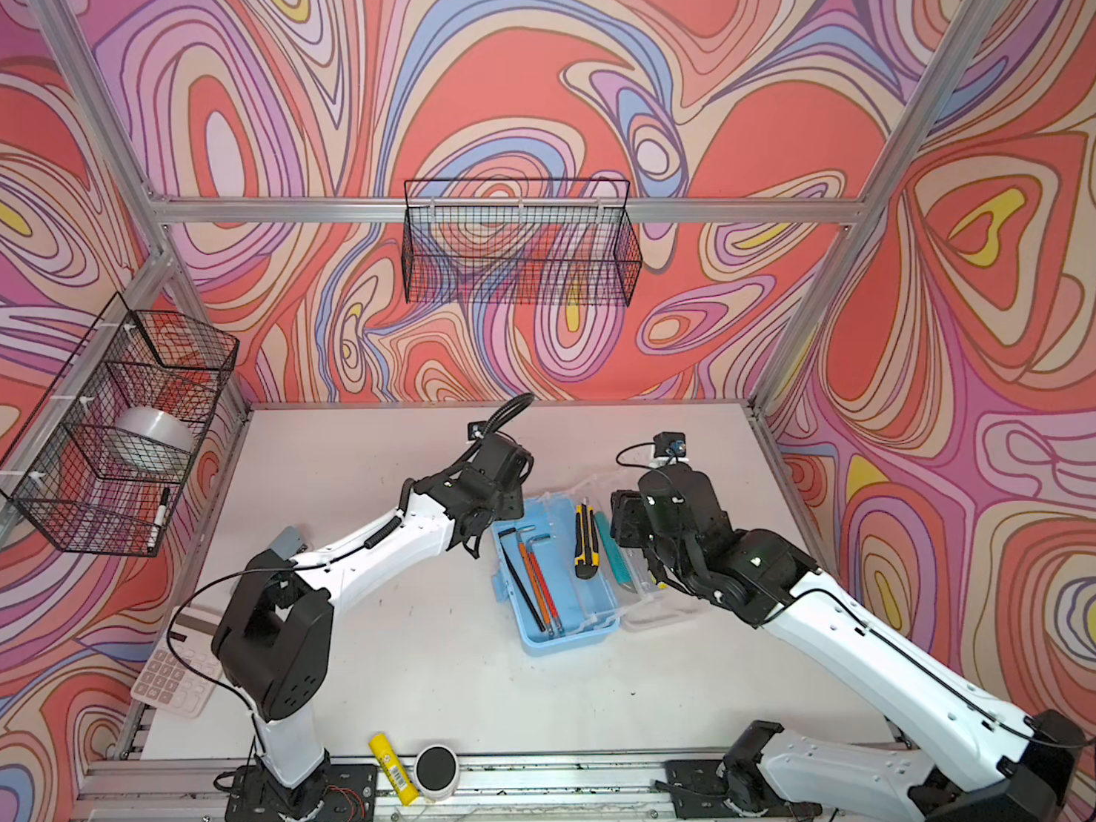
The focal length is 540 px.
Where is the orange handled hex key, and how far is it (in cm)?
(552, 617), 91.0 cm
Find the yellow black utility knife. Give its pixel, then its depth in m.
(587, 562), 0.881 m
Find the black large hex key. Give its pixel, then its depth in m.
(503, 534), 1.014 m
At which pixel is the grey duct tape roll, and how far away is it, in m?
(157, 424), 0.755 m
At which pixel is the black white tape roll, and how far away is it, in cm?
(436, 766), 72.4 cm
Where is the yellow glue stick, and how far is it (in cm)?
(407, 791), 73.2 cm
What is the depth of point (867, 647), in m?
0.45
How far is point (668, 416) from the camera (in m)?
1.26
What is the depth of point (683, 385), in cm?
126.3
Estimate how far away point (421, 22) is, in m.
0.76
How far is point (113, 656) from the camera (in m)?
0.83
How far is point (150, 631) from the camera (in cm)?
92.4
